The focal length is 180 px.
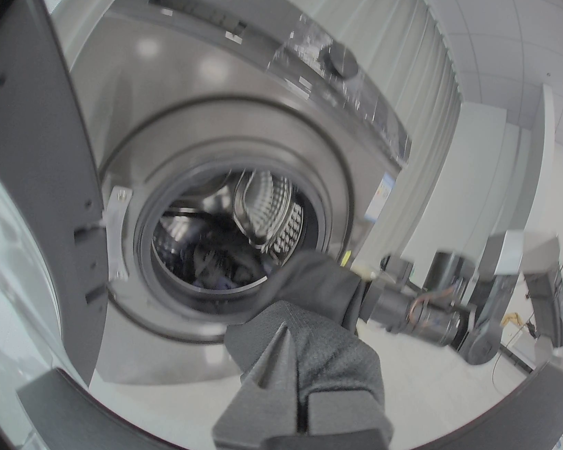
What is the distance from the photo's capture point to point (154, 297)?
9.07 inches

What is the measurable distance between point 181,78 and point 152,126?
0.058 m

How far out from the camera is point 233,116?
7.23 inches

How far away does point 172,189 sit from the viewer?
187 mm

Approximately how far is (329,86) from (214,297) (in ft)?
1.403

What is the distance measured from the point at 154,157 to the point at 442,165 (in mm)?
2808

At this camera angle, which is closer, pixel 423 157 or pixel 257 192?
pixel 257 192

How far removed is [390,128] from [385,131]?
2.2 cm

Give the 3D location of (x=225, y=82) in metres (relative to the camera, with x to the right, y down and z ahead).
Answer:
(-0.063, -0.154, 0.158)

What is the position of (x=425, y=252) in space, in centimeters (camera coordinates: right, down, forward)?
(183.5, 35.7, 184.1)

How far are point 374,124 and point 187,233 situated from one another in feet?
1.750

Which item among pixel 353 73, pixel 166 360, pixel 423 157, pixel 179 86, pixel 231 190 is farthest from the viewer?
pixel 423 157

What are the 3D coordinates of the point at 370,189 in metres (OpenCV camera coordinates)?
(0.183, -0.075, 0.337)

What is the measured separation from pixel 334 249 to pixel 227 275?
272mm

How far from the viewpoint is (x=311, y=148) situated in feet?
0.806

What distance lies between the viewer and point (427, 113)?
1.135 m

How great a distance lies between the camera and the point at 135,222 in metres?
0.183

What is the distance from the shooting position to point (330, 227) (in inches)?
13.42

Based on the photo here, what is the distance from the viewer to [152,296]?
0.748 feet

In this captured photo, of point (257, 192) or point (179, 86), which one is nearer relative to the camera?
point (179, 86)

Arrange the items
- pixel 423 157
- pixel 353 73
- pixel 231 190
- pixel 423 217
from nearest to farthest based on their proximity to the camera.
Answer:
1. pixel 353 73
2. pixel 231 190
3. pixel 423 157
4. pixel 423 217

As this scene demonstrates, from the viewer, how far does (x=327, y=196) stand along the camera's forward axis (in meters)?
0.304

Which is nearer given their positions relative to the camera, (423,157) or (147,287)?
(147,287)
